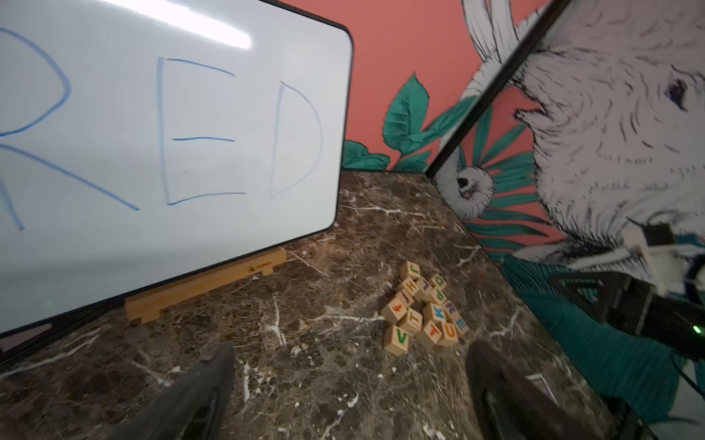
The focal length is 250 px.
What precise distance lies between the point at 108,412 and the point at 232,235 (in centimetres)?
20.1

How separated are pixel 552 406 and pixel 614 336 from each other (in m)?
0.801

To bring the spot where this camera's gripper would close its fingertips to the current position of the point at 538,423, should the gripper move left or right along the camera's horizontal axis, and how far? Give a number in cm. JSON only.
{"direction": "right", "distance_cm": 4.8}

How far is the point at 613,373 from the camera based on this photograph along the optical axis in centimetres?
58.1

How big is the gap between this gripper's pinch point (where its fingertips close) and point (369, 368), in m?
0.337

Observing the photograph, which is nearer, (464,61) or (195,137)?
(195,137)

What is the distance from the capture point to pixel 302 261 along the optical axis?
1.492ft

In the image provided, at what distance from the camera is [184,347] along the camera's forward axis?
0.306m

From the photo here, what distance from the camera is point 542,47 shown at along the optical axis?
65.6 centimetres

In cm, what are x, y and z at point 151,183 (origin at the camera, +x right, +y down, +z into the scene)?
(-19.9, -2.8, 25.3)

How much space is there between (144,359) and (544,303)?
884 millimetres

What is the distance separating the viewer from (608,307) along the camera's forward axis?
1.053 ft

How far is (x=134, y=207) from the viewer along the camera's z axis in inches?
9.84

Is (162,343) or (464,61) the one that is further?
(464,61)

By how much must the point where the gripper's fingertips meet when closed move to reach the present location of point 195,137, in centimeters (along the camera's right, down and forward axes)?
(-16.1, -12.7, 17.0)

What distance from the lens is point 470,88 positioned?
2.415 feet

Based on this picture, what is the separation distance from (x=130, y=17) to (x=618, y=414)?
3.291 ft

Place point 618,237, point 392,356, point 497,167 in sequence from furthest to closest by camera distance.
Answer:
point 497,167 > point 618,237 > point 392,356

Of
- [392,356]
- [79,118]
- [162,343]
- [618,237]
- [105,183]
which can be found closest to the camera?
[79,118]

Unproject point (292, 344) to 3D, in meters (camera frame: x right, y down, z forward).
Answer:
(-0.079, 0.179, 0.359)

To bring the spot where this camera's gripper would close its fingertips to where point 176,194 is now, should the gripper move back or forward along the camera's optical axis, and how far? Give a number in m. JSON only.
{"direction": "forward", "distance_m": 0.176}

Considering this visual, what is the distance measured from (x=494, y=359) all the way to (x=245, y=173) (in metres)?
0.308

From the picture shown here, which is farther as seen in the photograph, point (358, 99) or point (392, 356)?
point (358, 99)

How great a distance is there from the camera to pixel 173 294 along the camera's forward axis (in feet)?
0.940

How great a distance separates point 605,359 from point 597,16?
2.482ft

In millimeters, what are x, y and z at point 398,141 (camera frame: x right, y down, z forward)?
(162, -211, 770)

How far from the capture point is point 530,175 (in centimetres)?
69.6
